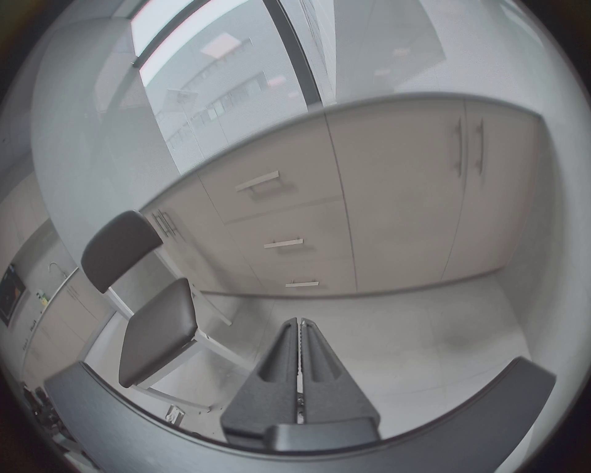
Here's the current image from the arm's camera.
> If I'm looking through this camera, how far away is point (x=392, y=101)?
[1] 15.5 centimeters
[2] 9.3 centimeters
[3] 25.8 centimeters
[3]
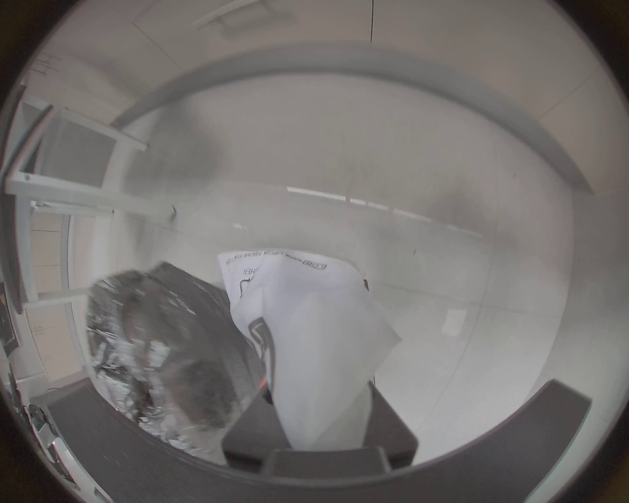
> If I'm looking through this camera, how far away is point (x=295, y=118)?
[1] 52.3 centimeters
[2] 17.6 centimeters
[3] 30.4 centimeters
[3]
